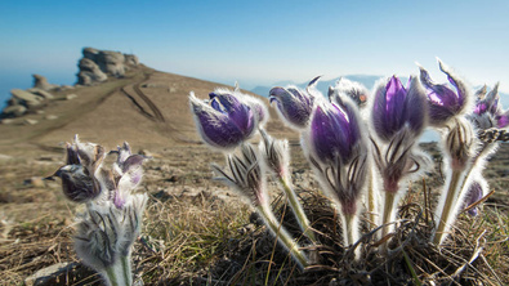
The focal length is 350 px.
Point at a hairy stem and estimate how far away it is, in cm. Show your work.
Location: (450, 205)
Endpoints: (437, 245), (460, 170)
Apparent size = √((460 - 437)² + (245 - 170)²) = 78 px
True size ≈ 4.9 cm
Depth = focal length × true size / apparent size = 350 × 4.9 / 78 = 22.0 cm
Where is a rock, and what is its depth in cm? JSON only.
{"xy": [47, 278], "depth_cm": 26.8}
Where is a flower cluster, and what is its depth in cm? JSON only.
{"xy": [361, 148], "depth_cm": 18.6}
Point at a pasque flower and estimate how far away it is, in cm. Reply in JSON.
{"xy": [106, 214], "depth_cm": 22.4}
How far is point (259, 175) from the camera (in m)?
0.23
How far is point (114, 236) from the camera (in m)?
0.22
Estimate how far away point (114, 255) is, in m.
0.23
